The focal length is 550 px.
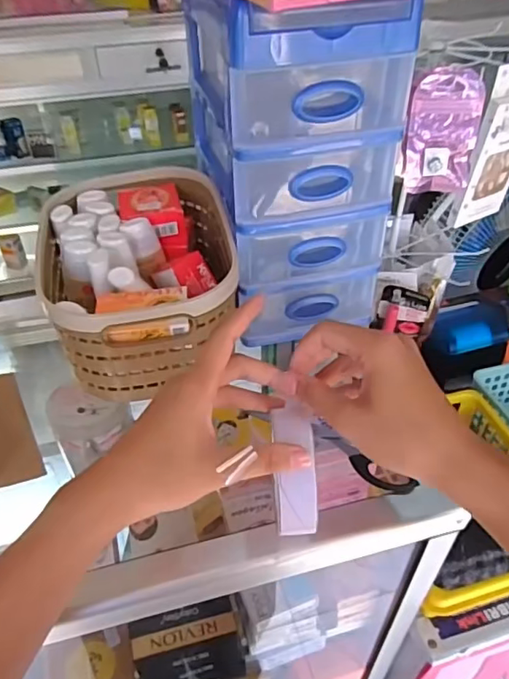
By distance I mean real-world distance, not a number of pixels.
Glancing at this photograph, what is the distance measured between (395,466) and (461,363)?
54.1 cm

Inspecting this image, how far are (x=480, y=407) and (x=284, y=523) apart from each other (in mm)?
460

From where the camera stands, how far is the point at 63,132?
5.572 ft

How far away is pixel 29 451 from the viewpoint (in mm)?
421

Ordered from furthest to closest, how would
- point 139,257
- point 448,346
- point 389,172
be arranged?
point 448,346 > point 139,257 > point 389,172

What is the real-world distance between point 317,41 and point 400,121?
0.089m

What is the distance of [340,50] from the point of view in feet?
1.276

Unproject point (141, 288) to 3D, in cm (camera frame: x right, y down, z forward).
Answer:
(-9.2, -3.7, 45.3)

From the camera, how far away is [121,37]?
156.4 cm

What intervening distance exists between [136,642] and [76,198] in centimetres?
40.1

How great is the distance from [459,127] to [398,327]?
0.780ft

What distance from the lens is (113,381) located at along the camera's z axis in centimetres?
44.6

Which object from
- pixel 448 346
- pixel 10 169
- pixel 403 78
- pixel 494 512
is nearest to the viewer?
pixel 494 512

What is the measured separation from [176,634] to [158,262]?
0.327 meters

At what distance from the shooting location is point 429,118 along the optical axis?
1.687 ft

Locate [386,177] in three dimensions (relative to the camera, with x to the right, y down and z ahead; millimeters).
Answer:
(105, -124, 455)

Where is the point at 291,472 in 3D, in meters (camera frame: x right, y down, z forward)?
(0.022, 0.081, 0.320)

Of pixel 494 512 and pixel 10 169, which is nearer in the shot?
pixel 494 512

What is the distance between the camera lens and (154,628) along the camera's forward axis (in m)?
0.438

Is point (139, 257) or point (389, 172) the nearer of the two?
point (389, 172)

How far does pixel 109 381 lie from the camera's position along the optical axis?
1.465 ft

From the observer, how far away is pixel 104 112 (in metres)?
1.712
